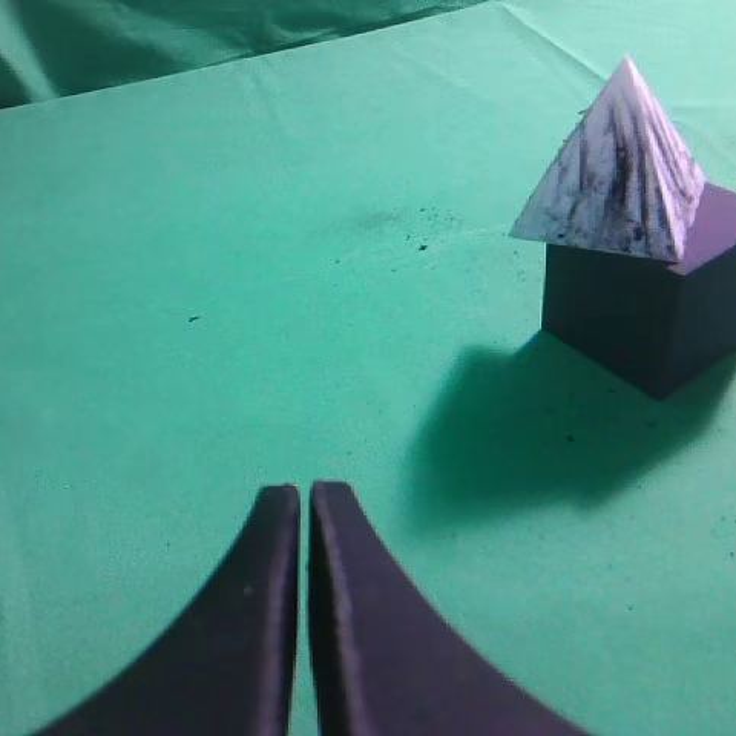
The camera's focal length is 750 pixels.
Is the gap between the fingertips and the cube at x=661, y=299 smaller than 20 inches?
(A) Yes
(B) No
A

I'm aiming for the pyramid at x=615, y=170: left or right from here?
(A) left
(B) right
B

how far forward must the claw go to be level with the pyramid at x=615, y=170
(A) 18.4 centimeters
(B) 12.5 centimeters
A

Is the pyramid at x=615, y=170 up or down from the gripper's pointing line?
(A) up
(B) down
A

